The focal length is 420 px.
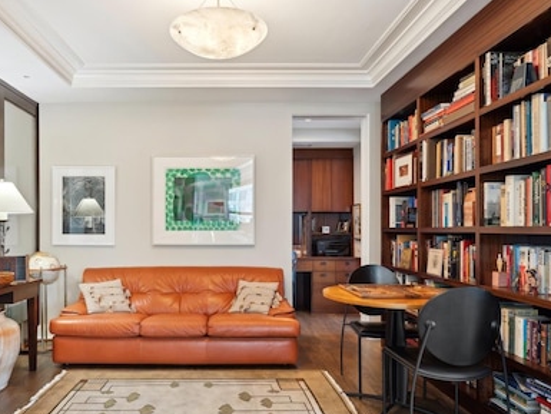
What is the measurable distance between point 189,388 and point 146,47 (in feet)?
9.31

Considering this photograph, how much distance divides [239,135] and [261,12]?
170 centimetres

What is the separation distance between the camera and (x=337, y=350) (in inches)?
168

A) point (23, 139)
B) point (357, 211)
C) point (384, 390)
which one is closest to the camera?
point (384, 390)

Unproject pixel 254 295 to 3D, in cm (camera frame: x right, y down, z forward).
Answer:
(-22, 86, 396)

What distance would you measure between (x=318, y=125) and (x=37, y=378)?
4.50 m

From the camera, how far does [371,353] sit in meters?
4.19

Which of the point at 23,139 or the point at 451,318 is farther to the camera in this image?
the point at 23,139

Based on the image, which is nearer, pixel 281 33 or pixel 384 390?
pixel 384 390

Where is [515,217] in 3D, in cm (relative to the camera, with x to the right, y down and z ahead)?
(140, 7, 269)

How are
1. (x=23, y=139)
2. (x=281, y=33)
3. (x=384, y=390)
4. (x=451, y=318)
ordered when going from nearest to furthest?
(x=451, y=318)
(x=384, y=390)
(x=281, y=33)
(x=23, y=139)

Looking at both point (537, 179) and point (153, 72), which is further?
point (153, 72)

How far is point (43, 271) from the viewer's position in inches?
155

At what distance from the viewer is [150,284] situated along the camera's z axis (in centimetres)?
416

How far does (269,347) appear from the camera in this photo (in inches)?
140

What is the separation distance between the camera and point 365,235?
16.3ft

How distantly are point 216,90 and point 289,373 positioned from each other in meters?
2.79

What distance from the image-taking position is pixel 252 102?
4.68m

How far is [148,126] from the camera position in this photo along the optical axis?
456cm

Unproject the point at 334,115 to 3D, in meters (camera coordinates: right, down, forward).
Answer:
(0.63, -1.01, 4.90)

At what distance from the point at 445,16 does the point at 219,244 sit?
2.84 m

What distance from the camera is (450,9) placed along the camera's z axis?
9.95ft

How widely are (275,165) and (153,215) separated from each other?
1457mm
